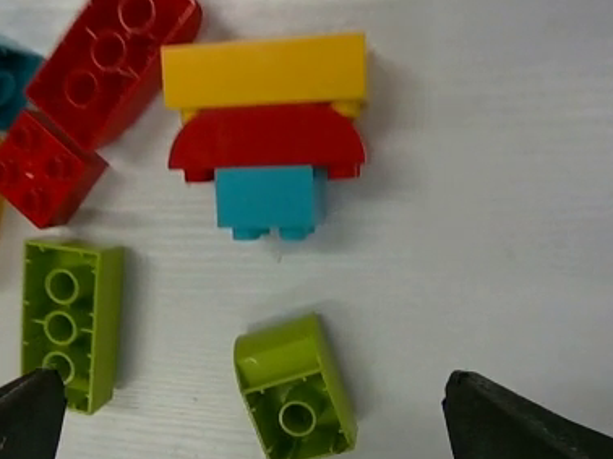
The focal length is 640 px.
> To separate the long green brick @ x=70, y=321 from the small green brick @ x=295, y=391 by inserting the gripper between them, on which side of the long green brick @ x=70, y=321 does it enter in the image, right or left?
right
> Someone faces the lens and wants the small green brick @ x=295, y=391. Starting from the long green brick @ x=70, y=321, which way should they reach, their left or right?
left
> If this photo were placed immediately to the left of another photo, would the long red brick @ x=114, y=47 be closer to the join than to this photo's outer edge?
no
